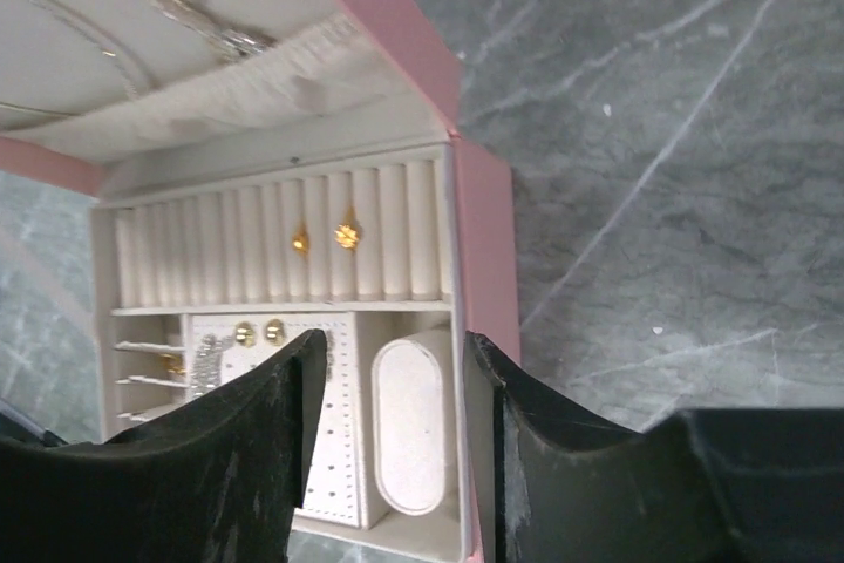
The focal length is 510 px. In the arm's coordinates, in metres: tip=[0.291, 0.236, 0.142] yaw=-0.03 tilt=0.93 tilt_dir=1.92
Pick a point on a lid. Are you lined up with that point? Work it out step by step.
Lid: pixel (106, 81)
Where the gripper would land if lowered straight down: (487, 317)
Offset right in the picture ≈ -0.129 m
Offset up in the picture ≈ 0.095 m
Picture right, in the arm's axes = (cos(yaw), sin(yaw)) = (cos(-0.03), sin(-0.03)) = (1.000, -0.030)
Picture up, in the arm's axes = (-sin(yaw), cos(yaw)) = (0.030, 1.000)
Move = offset right × picture right + offset up × picture up = -0.129 × (1.000, -0.030) + 0.095 × (0.030, 1.000) = (-0.126, 0.099) m
Target = tip + move = (0.291, 0.236) + (-0.126, 0.099) = (0.165, 0.335) m
Distance to move = √((-0.126)² + 0.099²) = 0.160 m
Lined up (within 0.02 m)? 0.160 ≥ 0.02, so no
